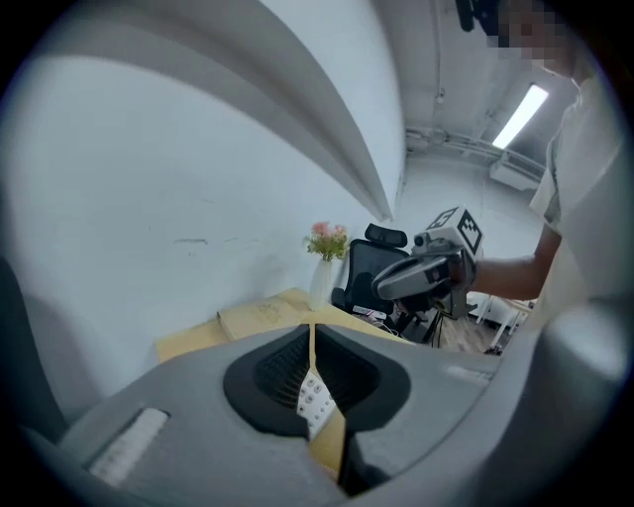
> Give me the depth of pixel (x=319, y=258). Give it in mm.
around 878 mm
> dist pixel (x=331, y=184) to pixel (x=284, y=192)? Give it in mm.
around 351 mm
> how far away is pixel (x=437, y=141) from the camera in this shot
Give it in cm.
around 190.7 cm
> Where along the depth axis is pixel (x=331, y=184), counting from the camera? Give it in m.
around 0.771 m
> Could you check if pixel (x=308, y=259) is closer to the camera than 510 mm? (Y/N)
N
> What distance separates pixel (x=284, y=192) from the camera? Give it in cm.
around 52.1 cm
